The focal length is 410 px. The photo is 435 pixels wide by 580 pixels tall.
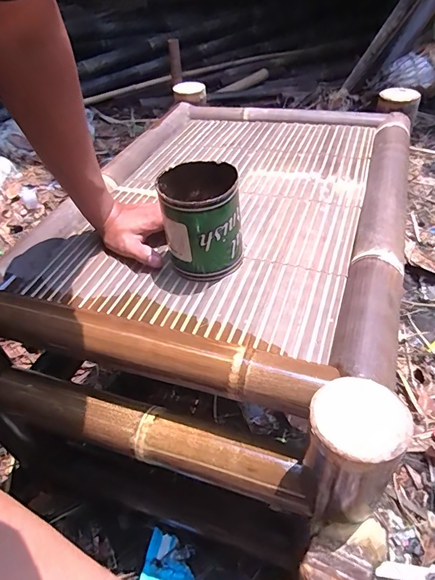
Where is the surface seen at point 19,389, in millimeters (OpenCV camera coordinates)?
(-260, 131, 533)

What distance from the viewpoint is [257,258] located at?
55.4cm

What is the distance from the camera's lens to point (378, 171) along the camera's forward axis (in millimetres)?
676

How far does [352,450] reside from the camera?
1.006 ft

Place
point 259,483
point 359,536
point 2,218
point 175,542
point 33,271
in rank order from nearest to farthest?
point 359,536
point 259,483
point 33,271
point 175,542
point 2,218

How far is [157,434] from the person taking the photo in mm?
462

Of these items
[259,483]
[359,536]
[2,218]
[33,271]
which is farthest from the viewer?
[2,218]

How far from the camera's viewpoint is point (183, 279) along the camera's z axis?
1.748 feet

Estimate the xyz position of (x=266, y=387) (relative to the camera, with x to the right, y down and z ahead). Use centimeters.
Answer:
(4.8, 9.6, 39.6)

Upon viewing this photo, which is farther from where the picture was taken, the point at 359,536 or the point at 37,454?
the point at 37,454

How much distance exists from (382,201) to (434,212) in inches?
36.00

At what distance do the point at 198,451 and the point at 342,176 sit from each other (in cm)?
51.4

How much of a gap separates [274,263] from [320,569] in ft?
1.11

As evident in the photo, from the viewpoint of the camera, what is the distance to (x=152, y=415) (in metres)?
0.48

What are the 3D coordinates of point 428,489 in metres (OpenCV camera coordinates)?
(0.369, 0.349, 0.709)

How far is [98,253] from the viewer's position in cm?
59.2

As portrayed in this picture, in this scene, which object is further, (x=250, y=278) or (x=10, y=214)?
(x=10, y=214)

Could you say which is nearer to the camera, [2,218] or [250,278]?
[250,278]

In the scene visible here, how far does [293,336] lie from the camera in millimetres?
454

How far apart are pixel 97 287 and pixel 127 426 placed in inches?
7.30

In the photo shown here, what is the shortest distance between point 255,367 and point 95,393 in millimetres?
220

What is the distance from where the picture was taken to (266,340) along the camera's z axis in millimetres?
452

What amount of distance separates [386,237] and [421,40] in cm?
236.3
